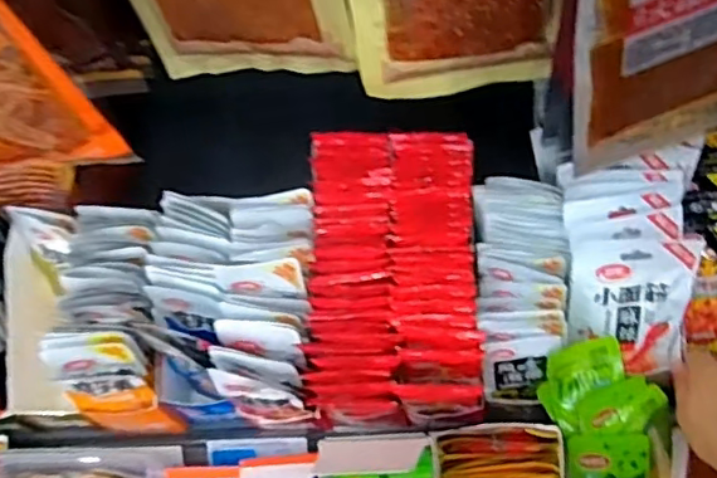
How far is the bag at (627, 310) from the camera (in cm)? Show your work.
Edges: (637, 237), (637, 373)
Real size ≈ 11.3 cm
Size in pixels = 373 − 237 = 136 px
Focal length ≈ 720 px
Distance = focal length × real size ÷ size in pixels = 720 × 11.3 ÷ 136 = 59.8 cm
